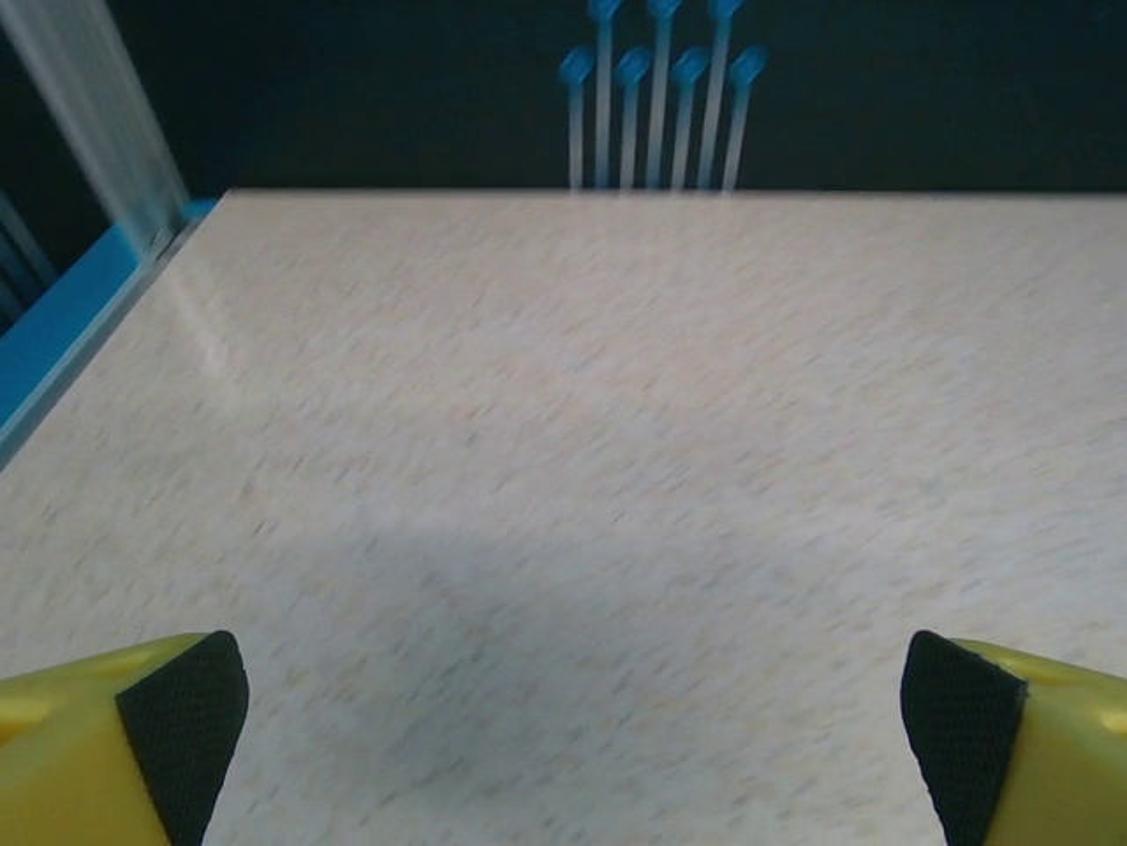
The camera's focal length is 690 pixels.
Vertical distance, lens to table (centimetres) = 24.0
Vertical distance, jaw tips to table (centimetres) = 15.0
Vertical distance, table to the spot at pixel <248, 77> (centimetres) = 8.0
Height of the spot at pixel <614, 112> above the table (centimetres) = 5.6
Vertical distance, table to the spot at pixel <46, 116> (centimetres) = 7.3
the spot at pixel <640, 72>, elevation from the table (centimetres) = 8.1
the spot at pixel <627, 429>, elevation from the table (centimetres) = 0.0
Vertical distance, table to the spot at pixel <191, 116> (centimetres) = 5.4
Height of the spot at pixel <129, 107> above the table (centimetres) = 6.4
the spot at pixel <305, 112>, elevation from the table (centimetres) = 5.7
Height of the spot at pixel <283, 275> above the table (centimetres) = 0.0
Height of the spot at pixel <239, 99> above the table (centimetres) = 6.6
